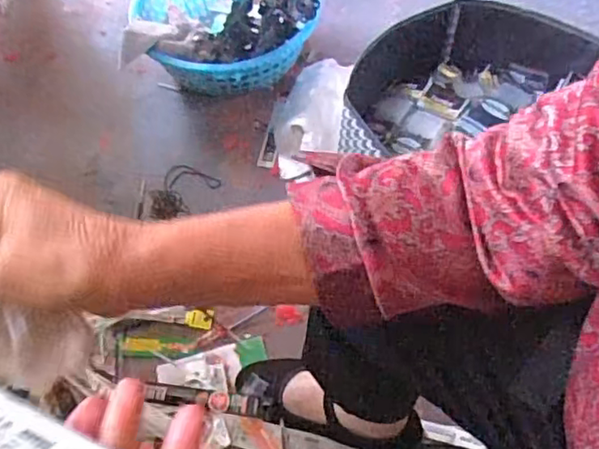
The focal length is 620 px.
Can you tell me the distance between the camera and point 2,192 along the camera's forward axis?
11.63 inches

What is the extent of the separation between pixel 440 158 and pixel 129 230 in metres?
0.164

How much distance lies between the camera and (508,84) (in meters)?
0.988

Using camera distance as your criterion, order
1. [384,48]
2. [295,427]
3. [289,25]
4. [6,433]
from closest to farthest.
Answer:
[6,433] → [295,427] → [384,48] → [289,25]

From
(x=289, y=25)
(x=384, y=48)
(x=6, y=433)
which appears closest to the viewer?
(x=6, y=433)

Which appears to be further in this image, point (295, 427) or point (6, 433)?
point (295, 427)

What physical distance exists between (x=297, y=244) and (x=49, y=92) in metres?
1.038

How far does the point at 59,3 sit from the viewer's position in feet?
4.355

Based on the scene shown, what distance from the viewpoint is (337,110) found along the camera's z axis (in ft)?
3.432

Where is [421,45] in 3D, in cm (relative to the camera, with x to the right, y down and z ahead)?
(19.4, -28.2, 99.1)

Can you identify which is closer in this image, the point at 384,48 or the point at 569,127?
the point at 569,127

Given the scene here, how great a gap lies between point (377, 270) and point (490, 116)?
701mm

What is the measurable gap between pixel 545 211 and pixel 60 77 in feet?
3.724

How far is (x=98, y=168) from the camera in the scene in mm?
1052

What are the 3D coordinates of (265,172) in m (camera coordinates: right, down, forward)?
(-0.054, -0.083, 1.019)

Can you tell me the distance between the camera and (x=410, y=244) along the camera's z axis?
316mm

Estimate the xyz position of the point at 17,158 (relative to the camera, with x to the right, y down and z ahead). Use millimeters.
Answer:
(-482, -110, 1070)

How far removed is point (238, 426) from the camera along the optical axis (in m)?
0.738

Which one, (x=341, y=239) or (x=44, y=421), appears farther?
(x=341, y=239)

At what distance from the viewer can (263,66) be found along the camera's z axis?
3.455ft

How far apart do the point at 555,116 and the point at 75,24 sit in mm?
1230

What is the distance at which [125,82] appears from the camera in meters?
1.188

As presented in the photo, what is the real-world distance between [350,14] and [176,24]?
35.2cm
